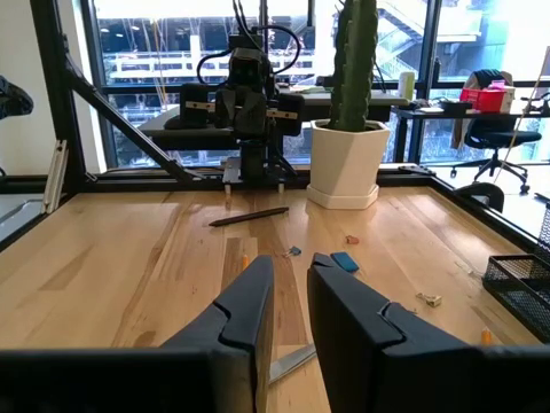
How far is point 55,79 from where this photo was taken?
2.194 ft

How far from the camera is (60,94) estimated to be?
679 millimetres

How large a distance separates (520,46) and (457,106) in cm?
137.0

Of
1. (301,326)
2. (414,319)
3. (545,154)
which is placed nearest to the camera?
(414,319)

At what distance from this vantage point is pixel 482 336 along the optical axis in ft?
1.194

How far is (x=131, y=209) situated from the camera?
66.1 centimetres

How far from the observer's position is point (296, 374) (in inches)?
12.38

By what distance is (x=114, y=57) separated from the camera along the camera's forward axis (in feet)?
10.513

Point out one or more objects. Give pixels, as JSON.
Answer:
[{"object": "eraser", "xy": [344, 263]}]

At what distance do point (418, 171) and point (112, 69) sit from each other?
3178 mm

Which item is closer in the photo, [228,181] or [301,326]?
[301,326]

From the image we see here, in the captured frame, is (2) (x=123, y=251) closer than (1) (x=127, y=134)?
Yes

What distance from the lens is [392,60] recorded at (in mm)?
3379

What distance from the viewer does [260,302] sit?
0.074 metres

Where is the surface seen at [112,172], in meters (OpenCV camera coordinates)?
(-0.359, -0.075, 0.810)

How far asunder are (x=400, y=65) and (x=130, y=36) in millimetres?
2393

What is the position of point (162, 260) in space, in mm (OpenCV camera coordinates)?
(-151, 73, 490)

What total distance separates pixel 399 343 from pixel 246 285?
35 mm
